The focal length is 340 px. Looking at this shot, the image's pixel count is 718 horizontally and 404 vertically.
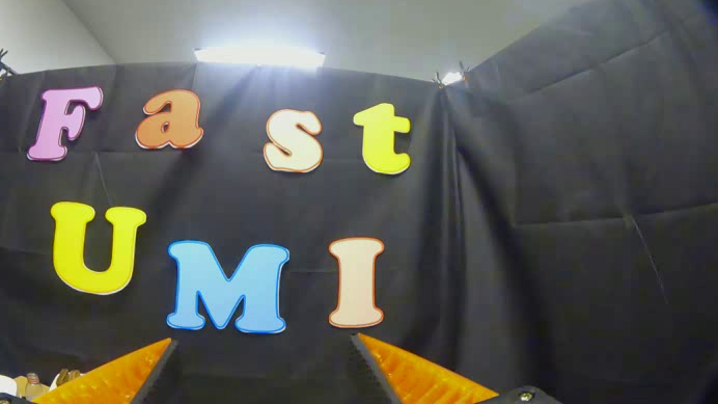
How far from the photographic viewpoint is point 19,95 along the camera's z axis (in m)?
0.71

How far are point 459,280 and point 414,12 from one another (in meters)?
2.54

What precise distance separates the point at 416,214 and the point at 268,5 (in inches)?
95.09

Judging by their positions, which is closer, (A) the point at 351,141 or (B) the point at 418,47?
(A) the point at 351,141

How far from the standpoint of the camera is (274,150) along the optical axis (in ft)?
3.32

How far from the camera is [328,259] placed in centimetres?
96.7

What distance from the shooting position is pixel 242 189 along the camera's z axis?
944 mm

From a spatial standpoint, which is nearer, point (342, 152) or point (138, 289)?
point (138, 289)

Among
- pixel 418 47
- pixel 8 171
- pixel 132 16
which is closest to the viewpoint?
pixel 8 171

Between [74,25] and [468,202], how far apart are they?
132.44 inches

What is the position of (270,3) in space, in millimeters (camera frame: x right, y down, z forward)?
(-597, -1886, 2263)

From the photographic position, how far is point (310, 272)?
942 mm

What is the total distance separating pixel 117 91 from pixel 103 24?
2361 mm

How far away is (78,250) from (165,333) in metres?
0.39

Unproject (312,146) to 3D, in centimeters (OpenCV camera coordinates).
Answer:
(-14.4, -20.0, 105.6)

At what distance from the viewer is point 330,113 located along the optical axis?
1116mm

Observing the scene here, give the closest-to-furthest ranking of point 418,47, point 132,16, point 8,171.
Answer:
point 8,171 → point 132,16 → point 418,47

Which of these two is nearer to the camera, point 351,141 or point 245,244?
point 245,244

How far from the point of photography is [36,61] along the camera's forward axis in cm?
146.8

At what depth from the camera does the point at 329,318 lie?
921mm

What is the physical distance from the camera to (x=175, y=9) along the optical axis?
2113 millimetres

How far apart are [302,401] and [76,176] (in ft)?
3.54

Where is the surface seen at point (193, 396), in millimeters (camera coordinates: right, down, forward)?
(-435, 663, 739)
